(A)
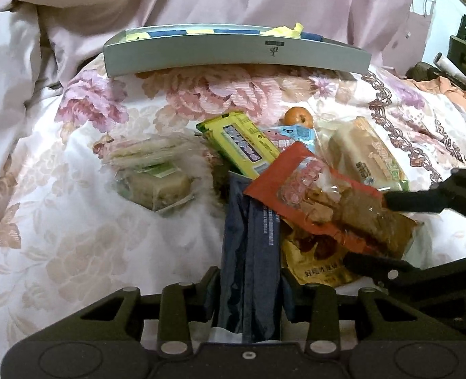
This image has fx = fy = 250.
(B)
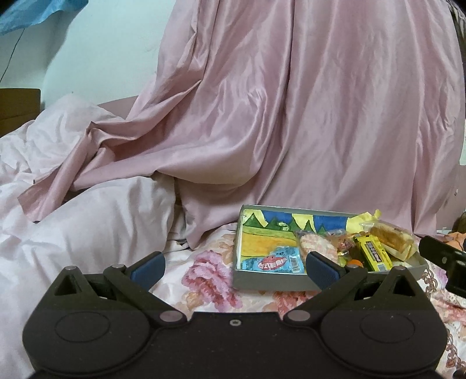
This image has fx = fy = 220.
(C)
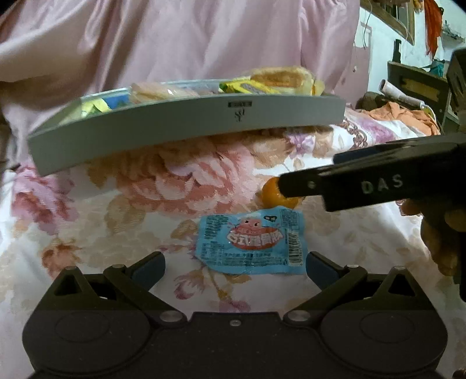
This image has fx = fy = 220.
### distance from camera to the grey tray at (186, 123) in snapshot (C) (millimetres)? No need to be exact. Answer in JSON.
{"answer_mm": 159}

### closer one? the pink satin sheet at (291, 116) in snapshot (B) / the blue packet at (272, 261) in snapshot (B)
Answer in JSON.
{"answer": "blue packet"}

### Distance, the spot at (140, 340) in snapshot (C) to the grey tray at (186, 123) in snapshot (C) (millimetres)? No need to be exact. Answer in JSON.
{"answer_mm": 151}

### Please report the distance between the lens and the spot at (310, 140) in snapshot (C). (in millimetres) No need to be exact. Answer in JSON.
{"answer_mm": 249}

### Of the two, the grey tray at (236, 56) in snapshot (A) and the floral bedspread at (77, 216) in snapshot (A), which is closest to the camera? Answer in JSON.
{"answer": "floral bedspread"}

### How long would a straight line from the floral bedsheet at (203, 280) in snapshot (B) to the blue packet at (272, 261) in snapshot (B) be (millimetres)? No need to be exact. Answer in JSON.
{"answer_mm": 113}

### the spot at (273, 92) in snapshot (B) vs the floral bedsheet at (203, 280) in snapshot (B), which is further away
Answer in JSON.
{"answer": "spot at (273, 92) in snapshot (B)"}

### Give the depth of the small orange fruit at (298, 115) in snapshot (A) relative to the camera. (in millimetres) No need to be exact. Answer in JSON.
{"answer_mm": 275}

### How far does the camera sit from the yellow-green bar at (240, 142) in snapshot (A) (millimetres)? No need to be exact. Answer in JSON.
{"answer_mm": 237}

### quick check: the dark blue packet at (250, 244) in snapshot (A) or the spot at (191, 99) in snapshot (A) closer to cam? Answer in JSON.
{"answer": "dark blue packet at (250, 244) in snapshot (A)"}

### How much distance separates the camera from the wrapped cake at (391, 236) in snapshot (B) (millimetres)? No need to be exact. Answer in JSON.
{"answer_mm": 325}

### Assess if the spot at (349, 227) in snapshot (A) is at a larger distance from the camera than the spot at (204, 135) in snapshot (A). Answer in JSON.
{"answer": false}

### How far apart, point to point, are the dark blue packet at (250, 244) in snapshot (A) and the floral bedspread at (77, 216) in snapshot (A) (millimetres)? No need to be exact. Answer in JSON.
{"answer_mm": 139}

